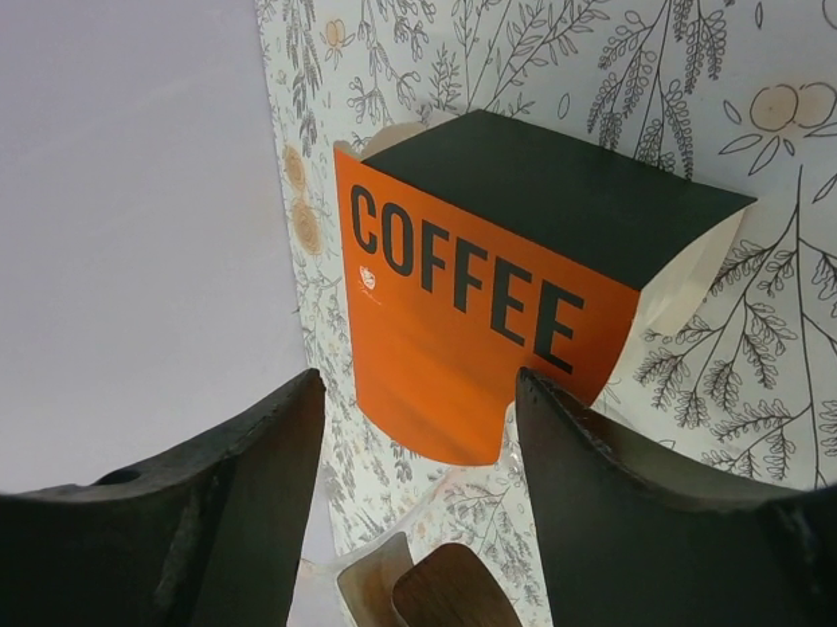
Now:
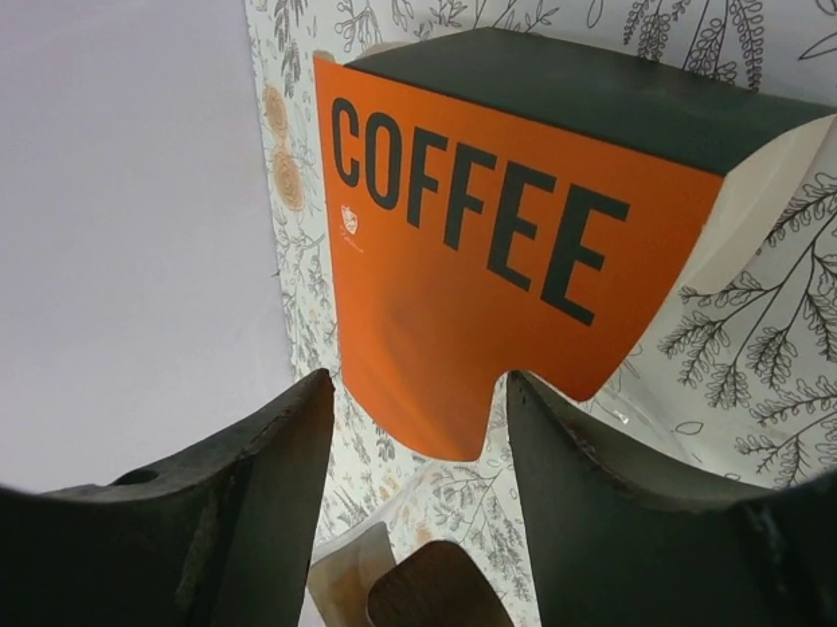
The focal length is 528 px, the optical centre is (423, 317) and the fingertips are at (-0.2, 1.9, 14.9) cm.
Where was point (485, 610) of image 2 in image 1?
[493, 603]
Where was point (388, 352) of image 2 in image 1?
[407, 387]
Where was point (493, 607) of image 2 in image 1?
[502, 604]
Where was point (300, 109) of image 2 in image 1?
[317, 167]
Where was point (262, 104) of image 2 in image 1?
[282, 161]
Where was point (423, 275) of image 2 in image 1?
[435, 324]
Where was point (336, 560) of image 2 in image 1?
[362, 566]
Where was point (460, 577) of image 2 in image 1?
[470, 575]
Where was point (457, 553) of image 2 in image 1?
[468, 556]
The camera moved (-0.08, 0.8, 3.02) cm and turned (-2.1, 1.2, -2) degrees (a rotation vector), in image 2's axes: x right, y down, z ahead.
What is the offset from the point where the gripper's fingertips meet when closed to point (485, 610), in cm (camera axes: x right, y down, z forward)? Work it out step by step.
In image 1: (493, 603)
Lens distortion: small
Corrected for the turn = (493, 603) rotated by (2.1, -1.2, 2) degrees = (471, 580)
Disparity in y = 580 − 610 = -30 px
Pixels from centre = 580 − 317 = 263 px
Depth = (focal length × move down − pixels from centre × move ahead) ÷ disparity = (528 × 0.8 − 263 × 3.02) ÷ (-30) = (422.4 − 794.26) ÷ (-30) = -371.86 ÷ (-30) = 12.4 cm
Right of the camera = (x − centre x) × depth ÷ focal length = (485 − 423) × 12.4 ÷ 528 = 1.5 cm
Down from the camera = (y − centre y) × depth ÷ focal length = (610 − 317) × 12.4 ÷ 528 = 6.9 cm
Offset = (right, down, depth) − fingertips = (1.5, 6.9, 12.4) − (-0.2, 1.9, 14.9) = (1.7, 5.0, -2.5) cm
Between the fingers? no
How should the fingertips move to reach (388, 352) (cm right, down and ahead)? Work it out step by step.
In image 1: (407, 387)
Lens distortion: small
Corrected for the turn = (407, 387) rotated by (2.1, -1.2, 2) degrees = (394, 367)
Disparity in y = 367 − 352 = 15 px
Pixels from centre = 367 − 317 = 50 px
Depth = (focal length × move down − pixels from centre × move ahead) ÷ disparity = (528 × 0.8 − 50 × 3.02) ÷ 15 = (422.4 − 151) ÷ 15 = 271.4 ÷ 15 = 18.1 cm
Right of the camera = (x − centre x) × depth ÷ focal length = (388 − 423) × 18.1 ÷ 528 = -1.2 cm
Down from the camera = (y − centre y) × depth ÷ focal length = (352 − 317) × 18.1 ÷ 528 = 1.2 cm
Offset = (right, down, depth) − fingertips = (-1.2, 1.2, 18.1) − (-0.2, 1.9, 14.9) = (-1.0, -0.7, 3.2) cm
Between the fingers? no
